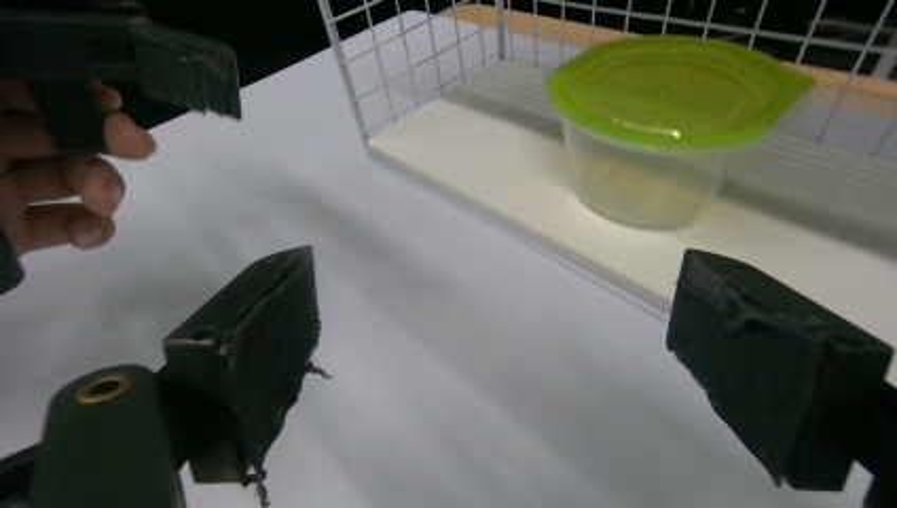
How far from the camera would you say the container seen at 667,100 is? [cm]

22.1 centimeters.

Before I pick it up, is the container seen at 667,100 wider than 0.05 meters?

Yes.

